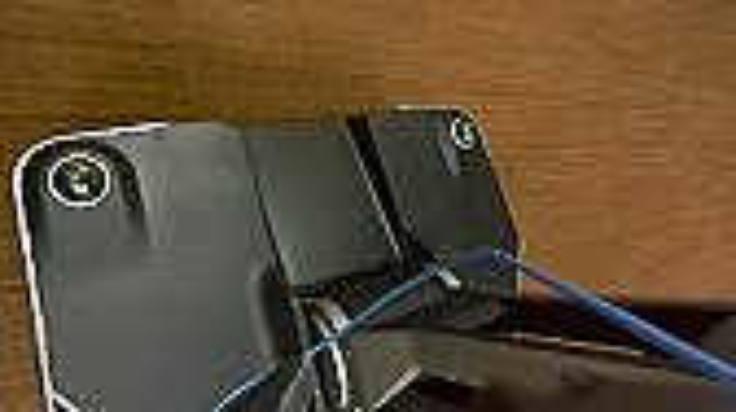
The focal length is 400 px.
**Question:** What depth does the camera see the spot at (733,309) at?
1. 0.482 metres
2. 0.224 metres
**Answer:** 2. 0.224 metres

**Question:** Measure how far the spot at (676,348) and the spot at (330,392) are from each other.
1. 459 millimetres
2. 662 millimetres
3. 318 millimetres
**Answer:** 3. 318 millimetres

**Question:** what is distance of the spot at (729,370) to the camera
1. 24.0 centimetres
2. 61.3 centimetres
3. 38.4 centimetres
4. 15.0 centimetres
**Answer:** 4. 15.0 centimetres

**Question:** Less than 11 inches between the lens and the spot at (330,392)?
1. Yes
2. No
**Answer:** 2. No

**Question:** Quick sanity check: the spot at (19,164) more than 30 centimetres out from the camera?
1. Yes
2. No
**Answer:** 1. Yes

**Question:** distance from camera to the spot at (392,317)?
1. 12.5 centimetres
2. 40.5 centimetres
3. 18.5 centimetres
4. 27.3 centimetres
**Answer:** 2. 40.5 centimetres

